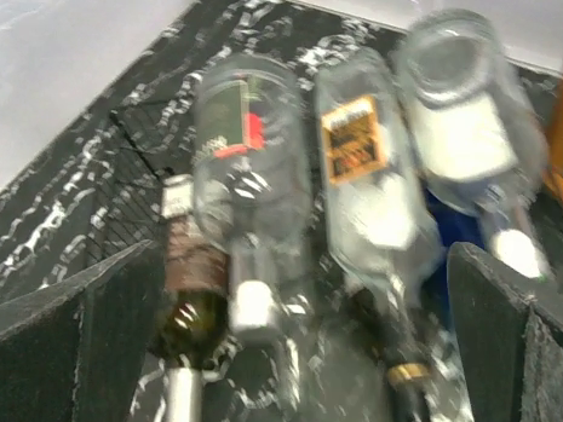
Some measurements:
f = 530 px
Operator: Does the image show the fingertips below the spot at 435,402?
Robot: No.
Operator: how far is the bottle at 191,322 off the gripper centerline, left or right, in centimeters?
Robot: My estimate is 10.9 centimeters to the left.
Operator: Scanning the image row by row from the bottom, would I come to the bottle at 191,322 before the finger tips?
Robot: Yes.
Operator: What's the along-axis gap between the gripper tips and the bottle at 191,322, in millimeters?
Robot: It's 122 millimeters.
